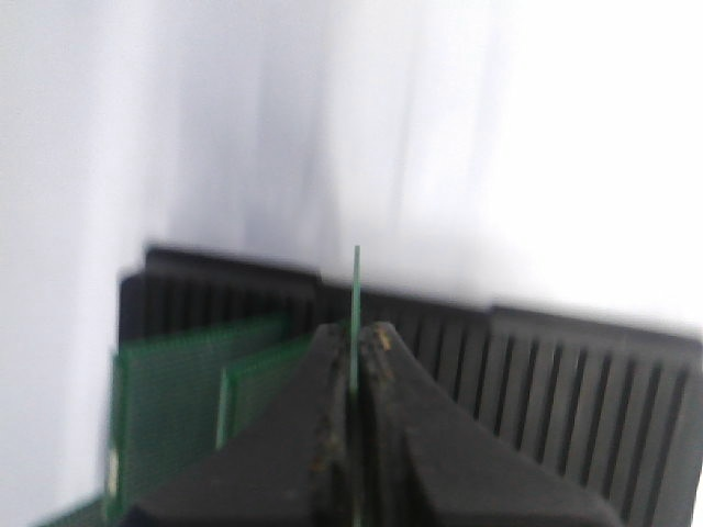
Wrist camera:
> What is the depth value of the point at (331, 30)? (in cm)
26.3 centimetres.
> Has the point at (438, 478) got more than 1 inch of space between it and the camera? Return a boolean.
True
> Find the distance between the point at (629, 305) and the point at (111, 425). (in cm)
21.8 centimetres.
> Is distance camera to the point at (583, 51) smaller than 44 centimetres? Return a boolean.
True
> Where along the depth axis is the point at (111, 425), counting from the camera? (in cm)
18.2 centimetres.
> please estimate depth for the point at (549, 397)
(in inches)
8.7 inches.
